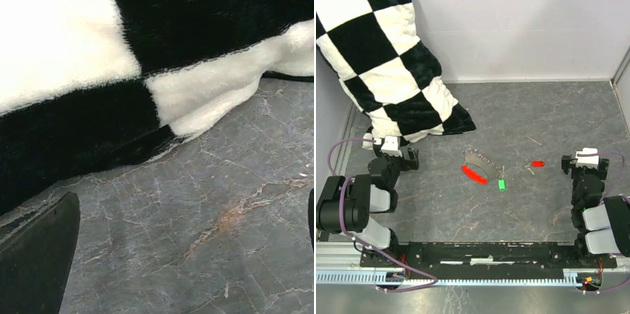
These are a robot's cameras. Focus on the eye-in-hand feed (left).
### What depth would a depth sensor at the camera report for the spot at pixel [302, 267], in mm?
193 millimeters

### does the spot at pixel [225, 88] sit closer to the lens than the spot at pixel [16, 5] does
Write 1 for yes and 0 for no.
0

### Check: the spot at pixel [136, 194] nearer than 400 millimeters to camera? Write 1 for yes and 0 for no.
1

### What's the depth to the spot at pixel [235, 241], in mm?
202 millimeters

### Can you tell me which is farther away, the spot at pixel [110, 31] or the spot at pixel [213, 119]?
The spot at pixel [213, 119]

